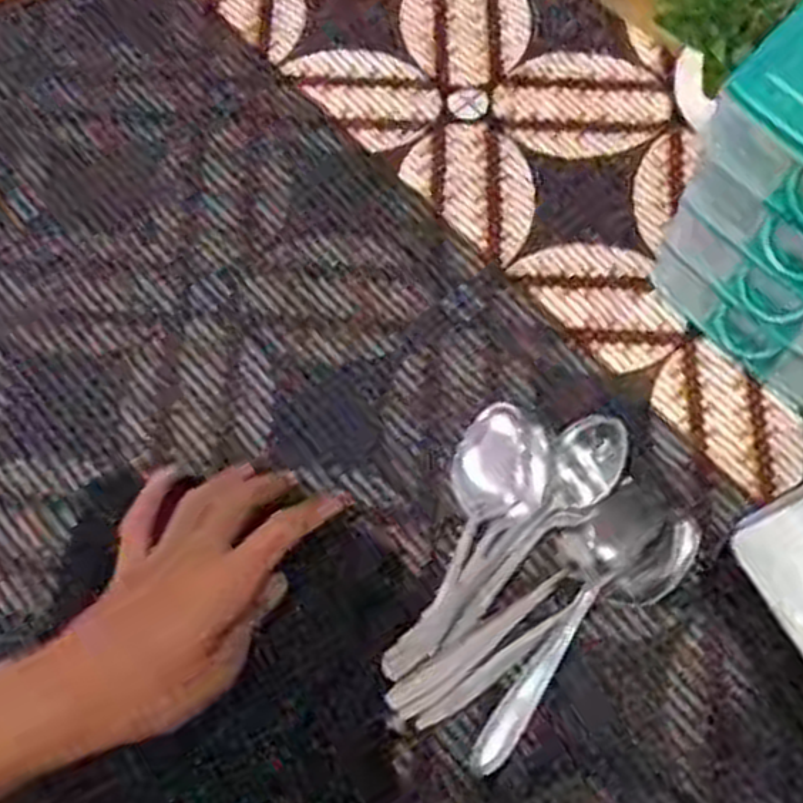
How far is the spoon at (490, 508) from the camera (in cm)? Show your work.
Edge pixels: (511, 403), (394, 684)
Real size across the line of sight ≈ 16.0 cm
Size in pixels = √((511 - 394)² + (684 - 403)²) = 304 px
Focal length ≈ 1130 px
Depth = focal length × real size / size in pixels = 1130 × 16.0 / 304 = 59.5 cm
